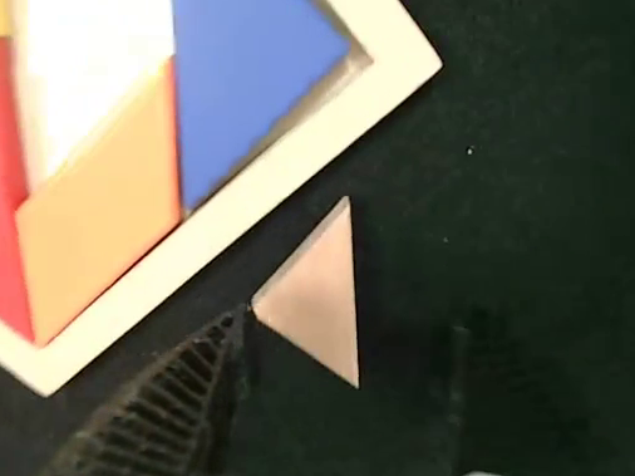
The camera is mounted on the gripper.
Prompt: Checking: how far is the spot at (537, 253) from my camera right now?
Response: Depth: 14.3 centimeters.

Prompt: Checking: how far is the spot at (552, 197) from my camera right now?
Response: Depth: 13.8 centimeters.

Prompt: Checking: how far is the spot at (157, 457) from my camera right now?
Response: Depth: 8.6 centimeters.

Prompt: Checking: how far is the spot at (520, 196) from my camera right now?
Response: Depth: 13.7 centimeters.

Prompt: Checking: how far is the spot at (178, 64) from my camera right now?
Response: Depth: 11.6 centimeters.

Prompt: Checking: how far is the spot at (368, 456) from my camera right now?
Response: Depth: 16.3 centimeters.

